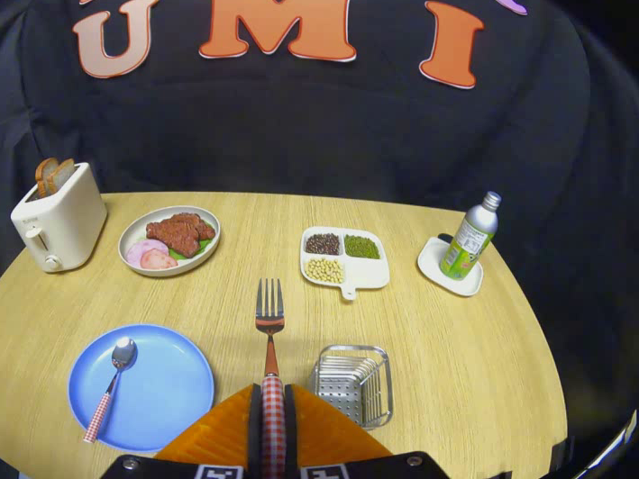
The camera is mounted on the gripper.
* **pixel x=460, y=158 distance from lens:** 27.6 inches
* **pixel x=496, y=244 distance from lens:** 33.1 inches
* **camera-to-pixel x=502, y=335 distance:** 16.0 inches
* **camera-to-pixel x=296, y=139 distance:** 26.6 inches
